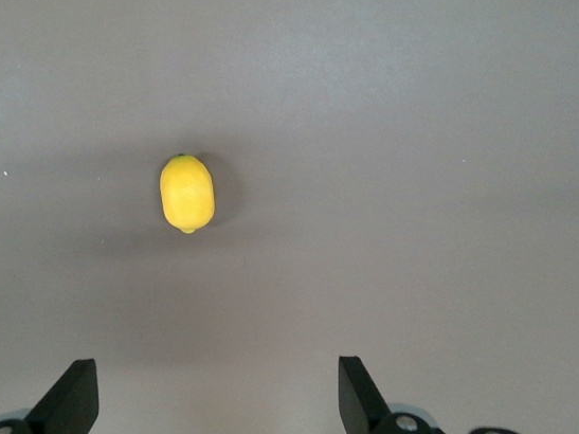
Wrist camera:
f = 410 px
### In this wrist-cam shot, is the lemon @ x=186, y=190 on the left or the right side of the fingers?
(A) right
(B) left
B

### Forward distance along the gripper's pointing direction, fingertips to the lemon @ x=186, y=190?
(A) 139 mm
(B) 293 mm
B

